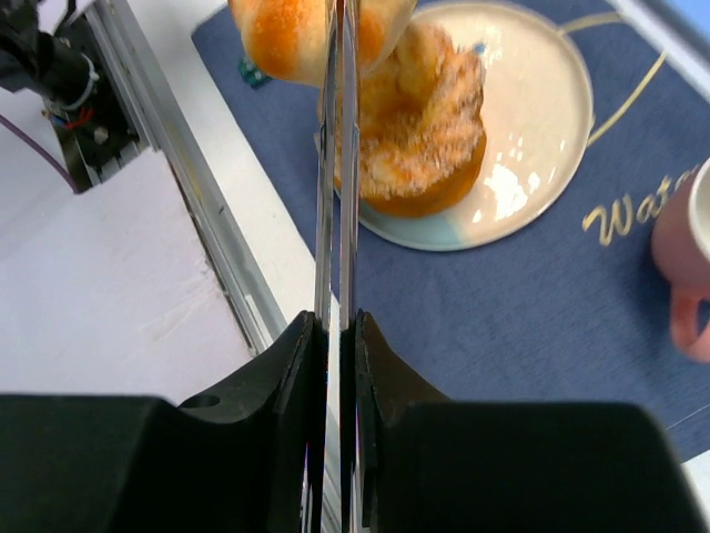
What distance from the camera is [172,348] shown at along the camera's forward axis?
1.367 feet

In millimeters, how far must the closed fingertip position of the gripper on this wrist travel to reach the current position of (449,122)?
178

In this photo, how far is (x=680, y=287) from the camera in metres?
0.25

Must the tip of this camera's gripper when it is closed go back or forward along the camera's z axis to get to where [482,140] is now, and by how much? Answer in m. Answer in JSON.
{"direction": "forward", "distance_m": 0.134}

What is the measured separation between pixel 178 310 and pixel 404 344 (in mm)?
226

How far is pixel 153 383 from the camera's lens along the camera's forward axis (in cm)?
41.8

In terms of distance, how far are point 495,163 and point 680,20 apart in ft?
0.52

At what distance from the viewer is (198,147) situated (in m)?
0.45

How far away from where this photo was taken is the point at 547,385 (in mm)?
300

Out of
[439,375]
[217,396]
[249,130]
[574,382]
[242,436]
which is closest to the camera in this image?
[242,436]

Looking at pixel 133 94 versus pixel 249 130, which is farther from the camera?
pixel 133 94

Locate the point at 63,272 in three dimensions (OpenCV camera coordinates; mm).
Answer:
(-328, -1, 483)

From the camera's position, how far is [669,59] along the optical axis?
0.31 meters

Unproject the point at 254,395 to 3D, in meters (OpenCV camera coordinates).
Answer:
(-0.018, 0.022, 0.079)

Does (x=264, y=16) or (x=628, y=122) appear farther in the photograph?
(x=628, y=122)

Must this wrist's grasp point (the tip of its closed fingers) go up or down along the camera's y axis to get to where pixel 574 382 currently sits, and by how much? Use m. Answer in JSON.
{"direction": "down", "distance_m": 0.058}

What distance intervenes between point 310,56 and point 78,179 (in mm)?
433

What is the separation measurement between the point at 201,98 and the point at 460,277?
33.0 cm

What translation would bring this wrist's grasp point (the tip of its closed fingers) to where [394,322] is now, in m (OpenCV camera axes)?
(0.037, 0.022, 0.195)

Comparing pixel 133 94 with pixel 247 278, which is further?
pixel 133 94

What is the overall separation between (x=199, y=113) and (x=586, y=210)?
1.246 ft

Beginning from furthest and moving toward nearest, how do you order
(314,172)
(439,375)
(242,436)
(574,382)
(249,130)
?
(249,130) → (314,172) → (439,375) → (574,382) → (242,436)

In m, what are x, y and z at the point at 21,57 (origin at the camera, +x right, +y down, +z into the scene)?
(-0.319, -0.206, 0.411)

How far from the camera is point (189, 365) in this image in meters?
0.41

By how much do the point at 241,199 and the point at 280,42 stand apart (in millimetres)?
241

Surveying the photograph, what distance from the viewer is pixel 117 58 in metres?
0.51

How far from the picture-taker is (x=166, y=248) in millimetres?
437
